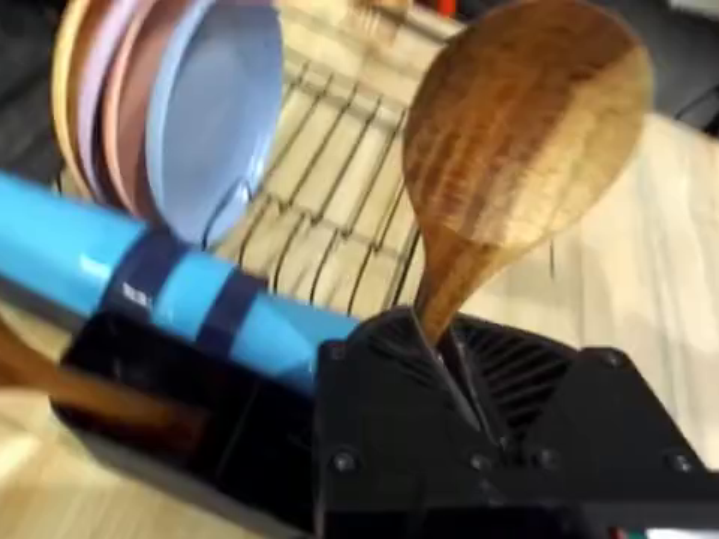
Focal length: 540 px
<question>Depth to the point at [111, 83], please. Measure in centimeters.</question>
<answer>About 26.3 cm</answer>
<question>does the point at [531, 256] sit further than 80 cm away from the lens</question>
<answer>Nope</answer>
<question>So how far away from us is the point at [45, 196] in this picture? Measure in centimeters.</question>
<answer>About 29.5 cm</answer>
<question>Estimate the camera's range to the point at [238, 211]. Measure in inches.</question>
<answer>About 16.1 in</answer>
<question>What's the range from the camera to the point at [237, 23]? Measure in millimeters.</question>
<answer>About 354 mm</answer>
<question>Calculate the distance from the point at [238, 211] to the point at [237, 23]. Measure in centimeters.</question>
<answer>About 13.1 cm</answer>
